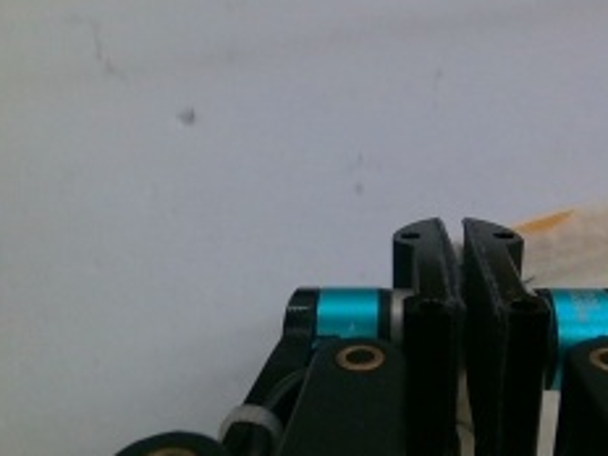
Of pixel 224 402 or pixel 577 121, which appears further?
pixel 577 121

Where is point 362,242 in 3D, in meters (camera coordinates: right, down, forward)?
(0.016, 0.004, 0.148)

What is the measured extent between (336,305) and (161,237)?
0.260 ft

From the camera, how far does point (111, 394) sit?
12.5 centimetres

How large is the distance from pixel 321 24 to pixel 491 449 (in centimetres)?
17.6

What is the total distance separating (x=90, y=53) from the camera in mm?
205

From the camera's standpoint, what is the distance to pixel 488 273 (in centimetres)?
8.4

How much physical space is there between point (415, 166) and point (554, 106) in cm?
5.9

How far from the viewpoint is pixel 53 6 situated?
0.224 m

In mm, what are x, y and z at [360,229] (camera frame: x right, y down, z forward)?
(15, 0, 151)

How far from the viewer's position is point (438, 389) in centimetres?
7.8

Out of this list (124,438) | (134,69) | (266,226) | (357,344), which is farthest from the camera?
(134,69)

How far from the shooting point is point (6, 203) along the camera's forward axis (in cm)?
16.1

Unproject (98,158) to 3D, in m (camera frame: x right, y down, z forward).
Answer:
(-0.056, -0.019, 0.171)

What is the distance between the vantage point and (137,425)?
0.120m

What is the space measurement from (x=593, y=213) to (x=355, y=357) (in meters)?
0.107

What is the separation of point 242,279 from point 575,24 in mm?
172

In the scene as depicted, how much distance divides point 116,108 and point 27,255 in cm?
5.7

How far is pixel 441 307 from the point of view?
0.078 metres

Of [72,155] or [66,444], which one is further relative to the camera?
[72,155]

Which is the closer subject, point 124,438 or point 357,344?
point 357,344

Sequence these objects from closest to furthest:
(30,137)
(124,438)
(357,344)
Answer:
(357,344) < (124,438) < (30,137)

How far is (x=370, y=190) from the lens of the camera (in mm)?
160
